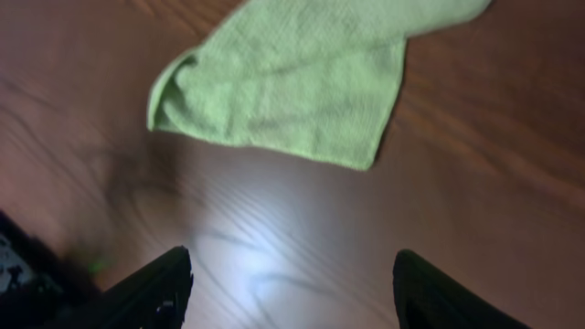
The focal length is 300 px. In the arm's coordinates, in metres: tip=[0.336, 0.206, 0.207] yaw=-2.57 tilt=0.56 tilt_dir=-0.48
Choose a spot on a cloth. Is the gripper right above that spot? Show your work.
Cloth: at (285, 87)
Where the gripper would land: (354, 208)
Offset right in the picture ≈ -0.071 m
Offset up in the picture ≈ 0.128 m
Picture right, in the arm's axes = (cos(yaw), sin(yaw)) = (cos(-2.57), sin(-2.57)) = (-0.841, -0.541)
Picture up, in the arm's axes = (-sin(yaw), cos(yaw)) = (0.541, -0.841)
Move = offset right * picture right + offset up * picture up = -0.071 * (-0.841, -0.541) + 0.128 * (0.541, -0.841) = (0.129, -0.069) m
Goal = tip + move = (0.336, 0.206) + (0.129, -0.069) = (0.465, 0.137) m
Length of the move = sqrt(0.129^2 + (-0.069)^2) = 0.146 m
Lined up (within 0.02 m)? 0.146 >= 0.02, so no
